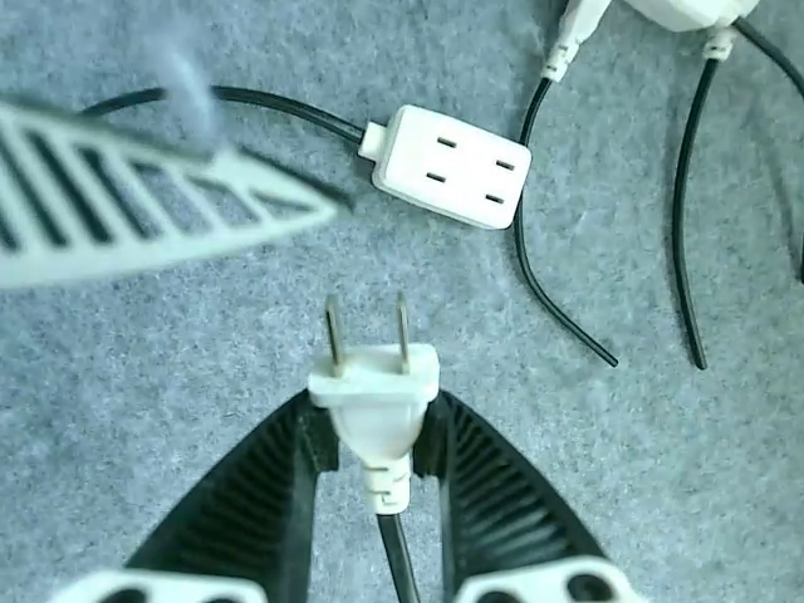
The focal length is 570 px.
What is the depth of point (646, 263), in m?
0.235
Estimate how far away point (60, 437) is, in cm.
20.1
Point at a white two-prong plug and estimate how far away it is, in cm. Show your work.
Location: (374, 390)
Endpoints: (308, 385), (424, 413)
Apparent span = sqrt((424 - 308)^2 + (413 - 385)^2) = 119 px
Physical span ≈ 2.3 cm
Distance = focal length * physical span / apparent span = 570 * 2.3 / 119 = 11.0 cm
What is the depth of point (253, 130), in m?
0.192
